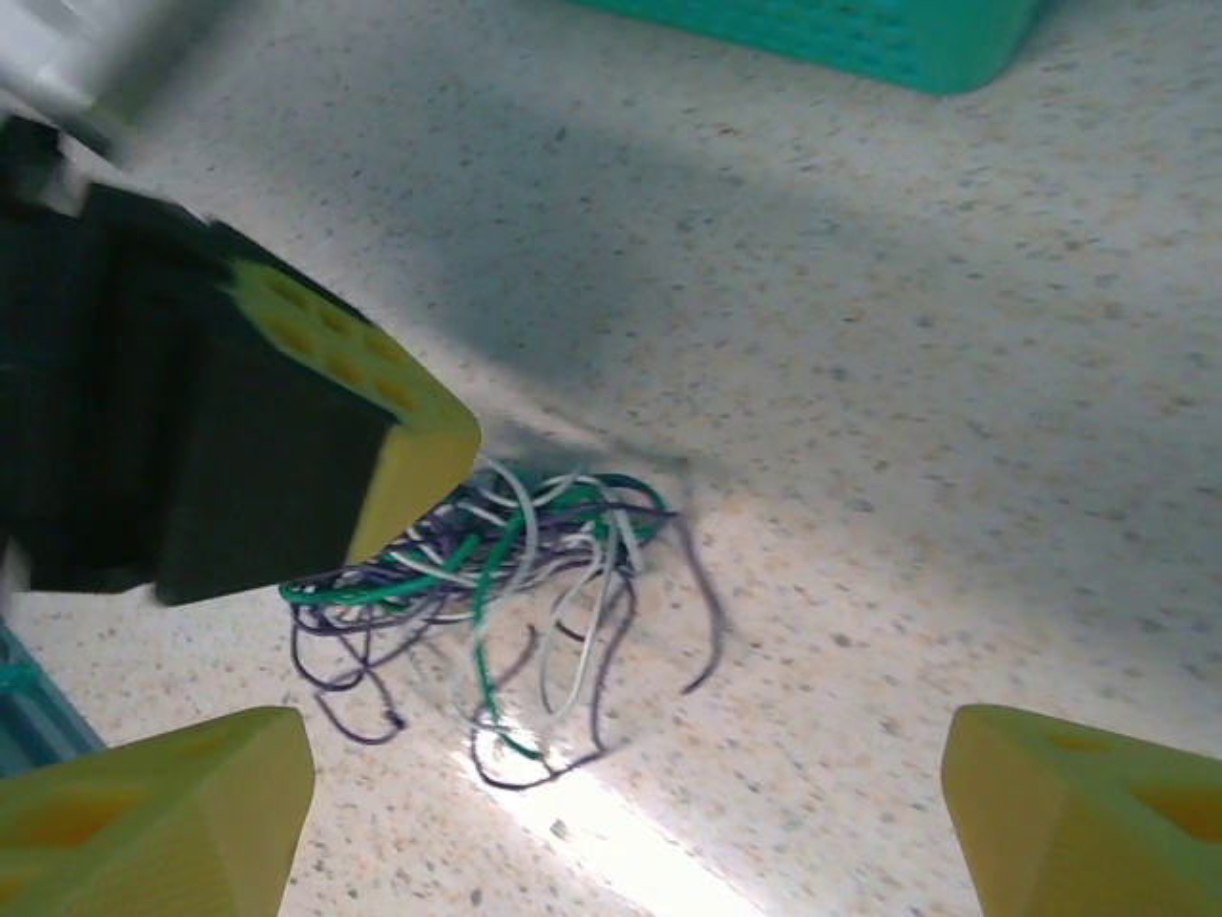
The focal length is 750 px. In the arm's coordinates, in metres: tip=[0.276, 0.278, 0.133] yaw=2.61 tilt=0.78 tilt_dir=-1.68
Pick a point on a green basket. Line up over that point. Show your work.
Green basket: at (930, 46)
Where the gripper would land: (796, 690)
Error right in the image ~ 0.051 m
Error up in the image ~ 0.155 m
Image right, in the arm's axes = (cos(yaw), sin(yaw)) = (cos(2.61), sin(2.61)) = (-0.862, 0.507)
Image up, in the arm's axes = (-sin(yaw), cos(yaw)) = (-0.507, -0.862)
Move = error right * image right + error up * image up = 0.051 * (-0.862, 0.507) + 0.155 * (-0.507, -0.862) = (-0.123, -0.108) m
Goal = tip + move = (0.276, 0.278) + (-0.123, -0.108) = (0.153, 0.170) m
Distance to move = sqrt((-0.123)**2 + (-0.108)**2) = 0.164 m
Lined up to begin with (within 0.02 m)? 0.164 >= 0.02, so no
